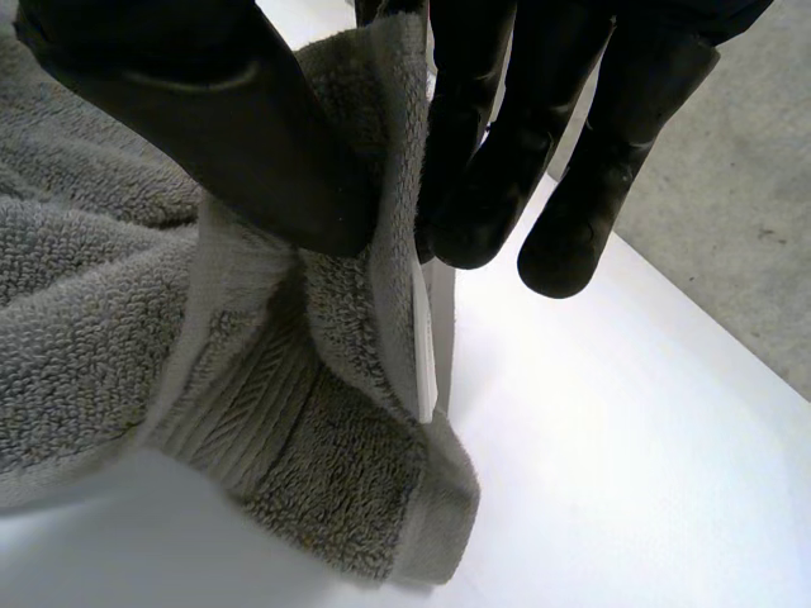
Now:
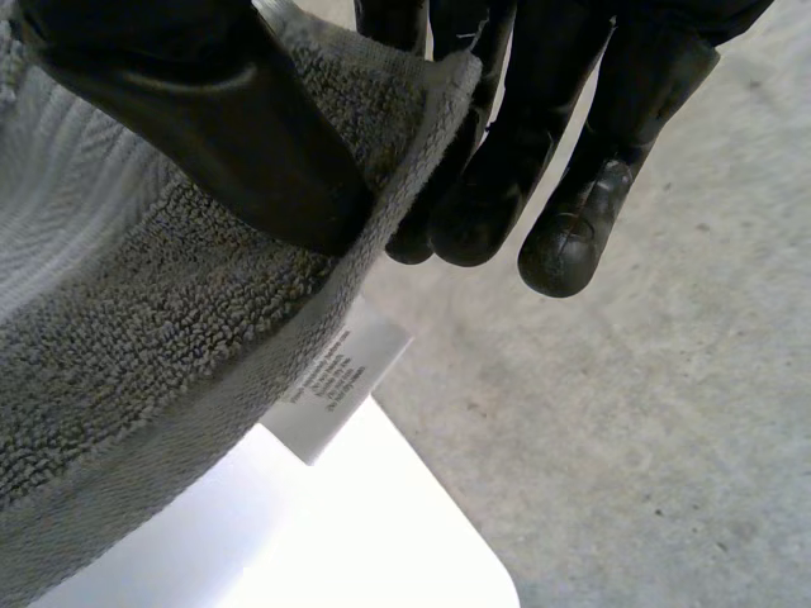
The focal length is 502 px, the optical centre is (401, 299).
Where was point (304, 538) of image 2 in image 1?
[641, 354]
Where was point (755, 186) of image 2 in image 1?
out of view
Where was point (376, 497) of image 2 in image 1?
[681, 332]
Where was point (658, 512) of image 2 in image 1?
out of view
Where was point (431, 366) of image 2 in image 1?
[706, 198]
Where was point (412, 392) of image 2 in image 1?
[682, 233]
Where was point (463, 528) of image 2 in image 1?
[769, 375]
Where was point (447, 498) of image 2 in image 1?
[741, 345]
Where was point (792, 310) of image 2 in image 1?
out of view
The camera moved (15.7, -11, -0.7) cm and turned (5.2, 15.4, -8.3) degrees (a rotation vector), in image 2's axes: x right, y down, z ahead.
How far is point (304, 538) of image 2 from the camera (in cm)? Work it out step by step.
Match in image 1: (641, 354)
Lens distortion: small
With the camera's turn undone = (641, 354) rotated by (-5.2, -15.4, 8.3) degrees = (481, 417)
Shift in x = 481 - 304 = 177 px
Pixels from centre = 481 - 401 = 80 px
Depth = (focal length * move right - pixels from centre * move ahead) / shift = (502 * 15.7 - 80 * (-0.7)) / 177 = (7881.4 - (-56)) / 177 = 7937.4 / 177 = 44.8 cm
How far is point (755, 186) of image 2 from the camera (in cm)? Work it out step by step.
Match in image 1: out of view, so can't triangulate
Depth: about 51.2 cm
